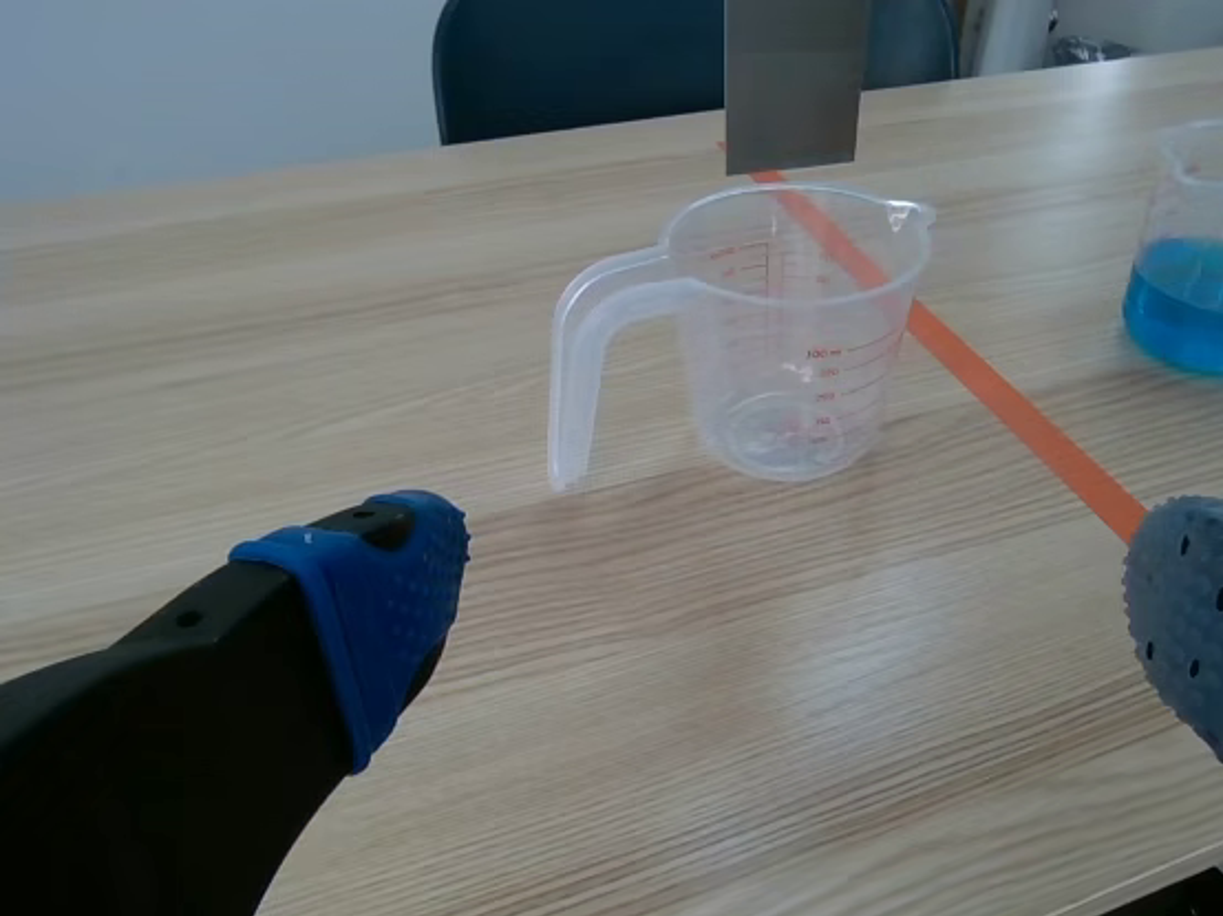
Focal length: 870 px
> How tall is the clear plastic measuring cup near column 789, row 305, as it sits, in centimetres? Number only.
8.9
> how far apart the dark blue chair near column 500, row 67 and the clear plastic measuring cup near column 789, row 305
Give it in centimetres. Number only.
53.7
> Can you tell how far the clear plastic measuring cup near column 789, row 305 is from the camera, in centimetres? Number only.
26.9
